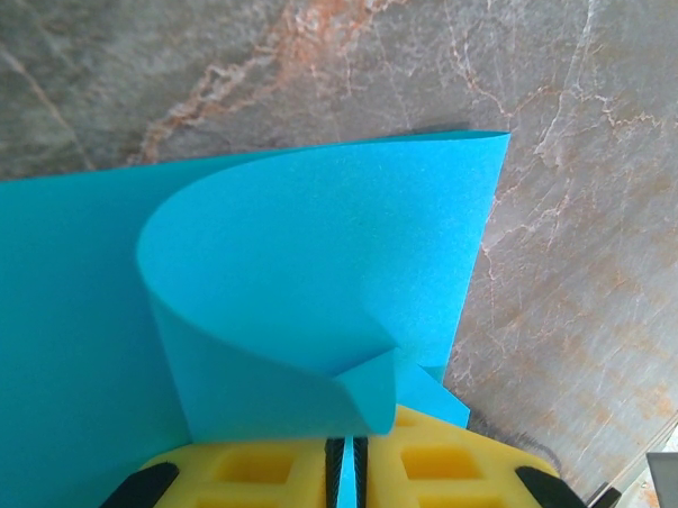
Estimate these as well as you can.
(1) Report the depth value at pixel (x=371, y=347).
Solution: 8.7 centimetres
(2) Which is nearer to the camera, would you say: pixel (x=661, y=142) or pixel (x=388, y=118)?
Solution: Pixel (x=388, y=118)
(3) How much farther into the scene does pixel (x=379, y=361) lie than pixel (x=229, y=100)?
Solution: 3.9 centimetres
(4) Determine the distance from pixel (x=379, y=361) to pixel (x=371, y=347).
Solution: 0.5 centimetres
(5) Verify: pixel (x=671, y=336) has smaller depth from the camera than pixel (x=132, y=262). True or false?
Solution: False
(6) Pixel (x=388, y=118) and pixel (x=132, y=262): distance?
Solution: 4.1 centimetres
